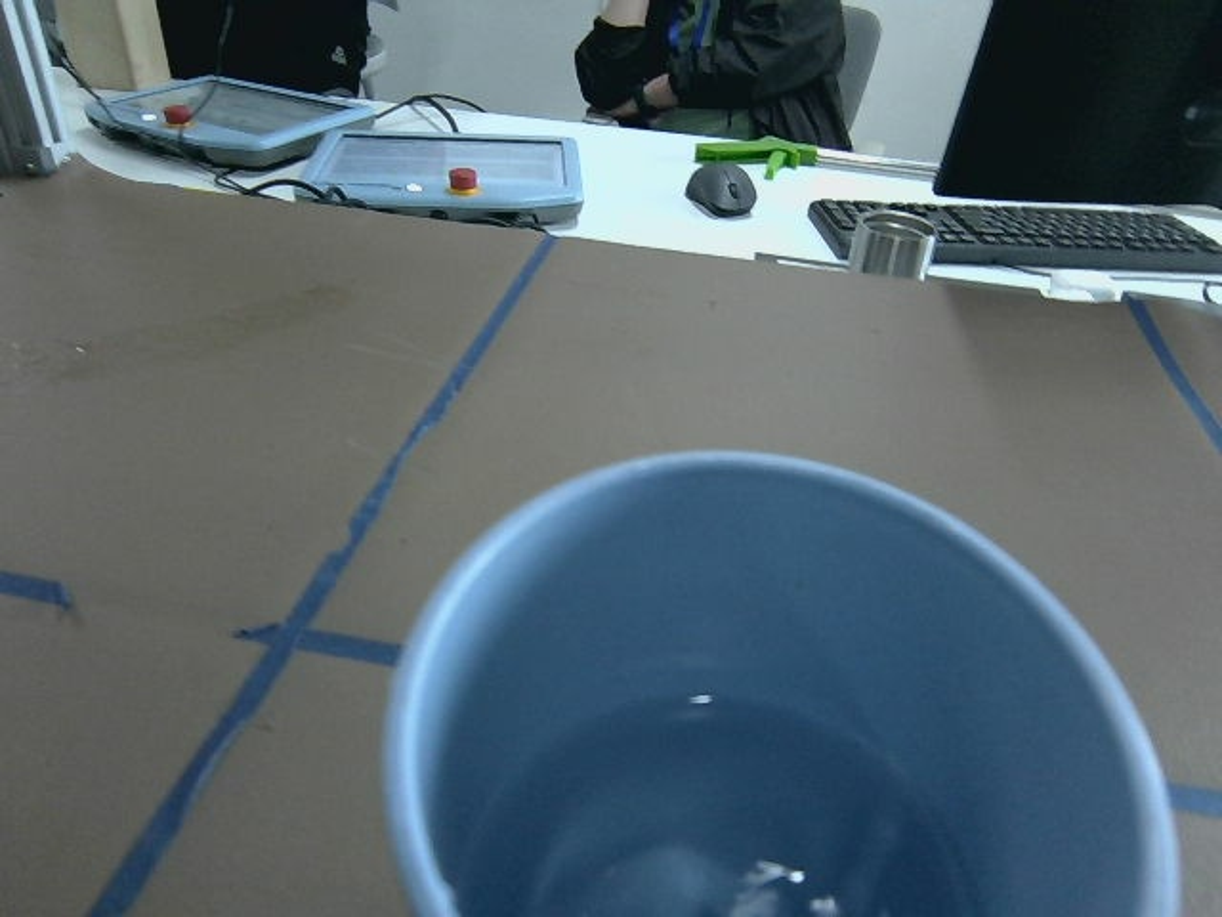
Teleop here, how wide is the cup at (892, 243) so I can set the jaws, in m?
Roughly 0.055 m.
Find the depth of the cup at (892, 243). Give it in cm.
Its depth is about 63.1 cm.
